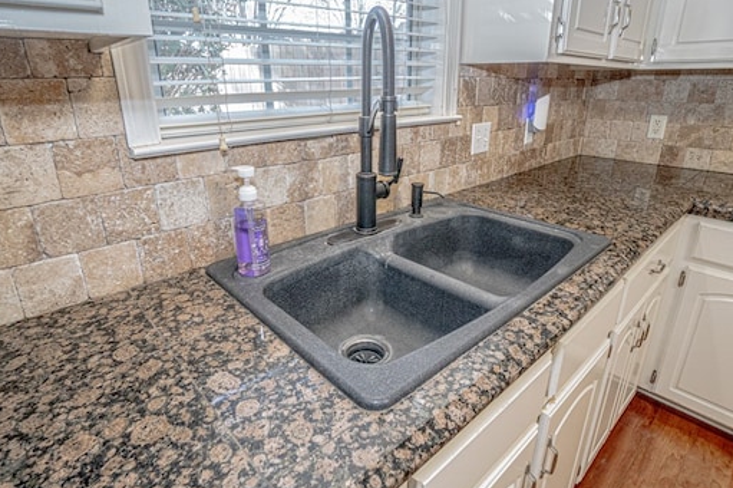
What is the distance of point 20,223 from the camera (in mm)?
665

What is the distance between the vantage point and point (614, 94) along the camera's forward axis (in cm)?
199

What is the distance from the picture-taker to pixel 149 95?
0.75m

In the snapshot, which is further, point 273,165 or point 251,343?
point 273,165

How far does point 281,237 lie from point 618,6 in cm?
137

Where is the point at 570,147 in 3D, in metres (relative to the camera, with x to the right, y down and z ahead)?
(1.09, -0.52, 2.09)

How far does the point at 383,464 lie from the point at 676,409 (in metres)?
1.88

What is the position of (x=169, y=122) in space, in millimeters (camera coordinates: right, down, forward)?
(-409, -254, 815)

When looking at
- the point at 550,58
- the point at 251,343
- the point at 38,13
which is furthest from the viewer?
the point at 550,58

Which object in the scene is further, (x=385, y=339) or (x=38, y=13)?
(x=385, y=339)

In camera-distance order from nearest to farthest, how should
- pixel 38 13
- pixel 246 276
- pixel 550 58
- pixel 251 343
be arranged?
pixel 38 13 → pixel 251 343 → pixel 246 276 → pixel 550 58

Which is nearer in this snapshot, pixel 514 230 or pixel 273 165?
pixel 273 165

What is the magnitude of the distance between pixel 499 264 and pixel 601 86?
1423mm

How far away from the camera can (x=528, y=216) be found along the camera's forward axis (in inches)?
48.2

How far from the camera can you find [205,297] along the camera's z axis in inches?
30.9

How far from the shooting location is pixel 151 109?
0.76m

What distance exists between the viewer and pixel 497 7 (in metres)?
1.22

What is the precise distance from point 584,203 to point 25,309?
1.52 m

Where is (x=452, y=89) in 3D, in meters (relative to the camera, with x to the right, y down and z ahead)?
(0.29, -0.53, 1.33)

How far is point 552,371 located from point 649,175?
1.37 meters

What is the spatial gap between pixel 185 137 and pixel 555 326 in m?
0.82

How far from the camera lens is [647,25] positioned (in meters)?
1.53

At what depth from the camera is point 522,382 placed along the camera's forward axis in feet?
2.34
